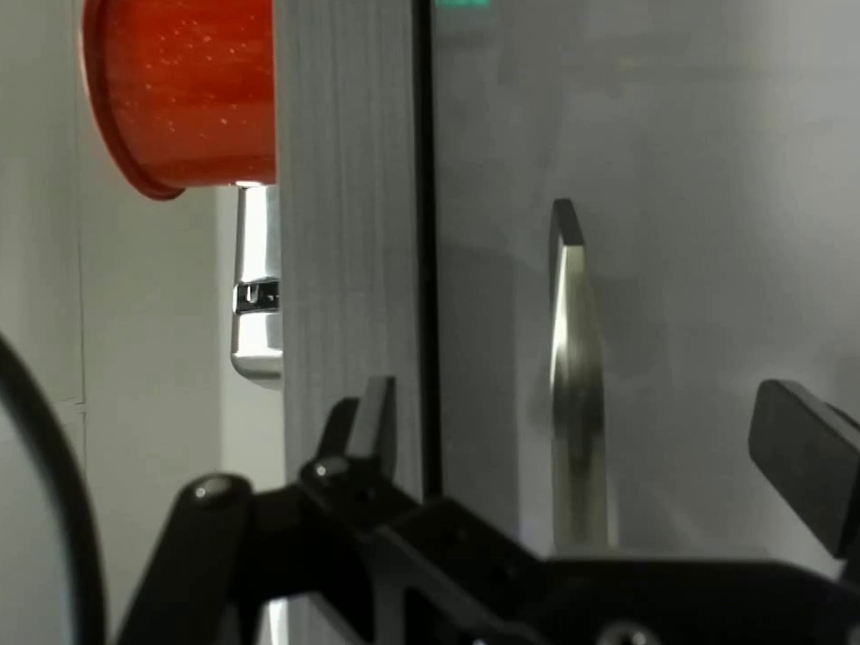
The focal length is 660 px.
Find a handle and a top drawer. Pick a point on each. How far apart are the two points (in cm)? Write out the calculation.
Handle: pixel (576, 384), depth: about 17.7 cm
Top drawer: pixel (672, 286), depth: about 19.9 cm
Difference in the image plane: about 4.4 cm
Depth difference = 19.9 - 17.7 = 2.2 cm
Straight-line distance = sqrt(difference in the image plane^2 + depth difference^2) = sqrt(4.4^2 + 2.2^2) = 4.9 cm
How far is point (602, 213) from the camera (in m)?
0.20
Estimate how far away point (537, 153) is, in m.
0.20
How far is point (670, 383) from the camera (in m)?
0.20
